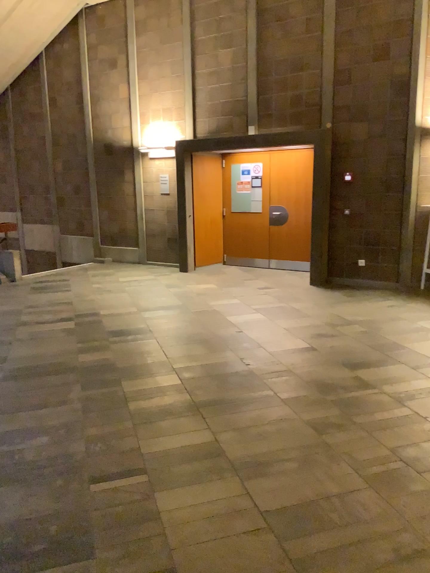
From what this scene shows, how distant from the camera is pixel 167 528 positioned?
214 cm

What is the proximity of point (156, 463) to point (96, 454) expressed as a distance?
372mm

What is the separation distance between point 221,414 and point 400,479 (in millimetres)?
1179

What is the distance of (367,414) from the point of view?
3.15m

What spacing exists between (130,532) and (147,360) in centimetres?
209

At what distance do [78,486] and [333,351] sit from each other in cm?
264

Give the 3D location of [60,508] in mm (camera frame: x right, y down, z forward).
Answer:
(-736, 1093, 2277)

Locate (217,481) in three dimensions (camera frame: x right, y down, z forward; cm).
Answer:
(2, 104, 246)

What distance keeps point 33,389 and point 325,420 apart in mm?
2168

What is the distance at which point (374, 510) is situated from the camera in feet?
7.31

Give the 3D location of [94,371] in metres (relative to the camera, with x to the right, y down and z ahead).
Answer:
(-0.99, 0.75, 3.92)

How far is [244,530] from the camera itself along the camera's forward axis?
6.95ft

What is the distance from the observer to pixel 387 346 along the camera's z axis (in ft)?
14.5

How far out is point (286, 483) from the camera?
7.98ft

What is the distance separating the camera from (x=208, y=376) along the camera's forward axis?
3818 mm

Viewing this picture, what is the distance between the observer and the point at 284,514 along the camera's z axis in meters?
2.21

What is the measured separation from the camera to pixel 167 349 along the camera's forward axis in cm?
442
